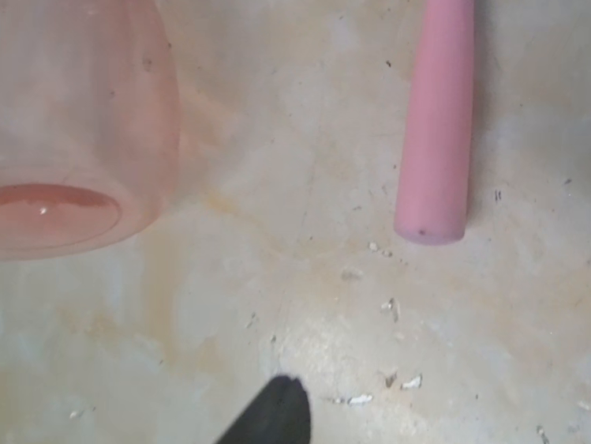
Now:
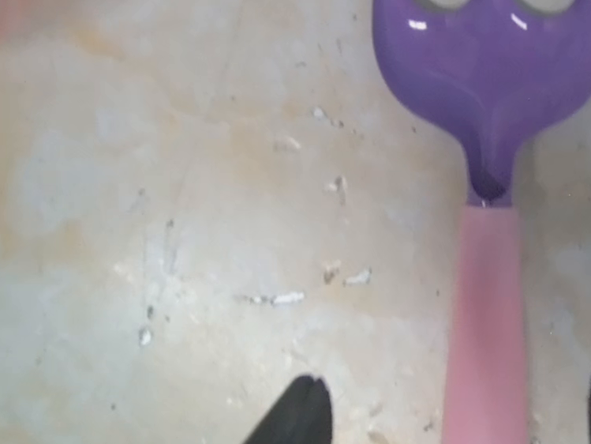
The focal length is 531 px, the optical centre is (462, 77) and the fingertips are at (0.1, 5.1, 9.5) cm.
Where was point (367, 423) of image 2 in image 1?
out of view
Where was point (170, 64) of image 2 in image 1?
[267, 215]
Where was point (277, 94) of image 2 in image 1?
[342, 233]
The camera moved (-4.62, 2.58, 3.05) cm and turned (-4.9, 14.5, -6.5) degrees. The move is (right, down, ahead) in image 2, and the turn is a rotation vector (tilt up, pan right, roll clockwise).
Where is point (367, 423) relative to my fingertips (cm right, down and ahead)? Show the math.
Same point in image 1: out of view, so can't triangulate
Depth ≈ 15.6 cm
Right of the camera ≈ -2.8 cm
Down from the camera ≈ 9.4 cm
Offset = (right, down, depth) − fingertips = (-2.8, 9.4, 15.6) − (0.1, 5.1, 9.5) = (-2.9, 4.3, 6.1) cm
Is that point where the fingertips would close? no
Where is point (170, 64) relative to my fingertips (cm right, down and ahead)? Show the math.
Same point in image 1: (267, 215)
Lens distortion: small, but non-square pixels can throw off triangulation
Depth ≈ 16.1 cm
Right of the camera = (x − centre x) × depth / focal length = (170 − 462) × 16.1 / 531 = -8.9 cm
Down from the camera = (y − centre y) × depth / focal length = (64 − 77) × 16.1 / 531 = -0.4 cm
Offset = (right, down, depth) − fingertips = (-8.9, -0.4, 16.1) − (0.1, 5.1, 9.5) = (-9.0, -5.5, 6.6) cm
Is that point where the fingertips would close? no
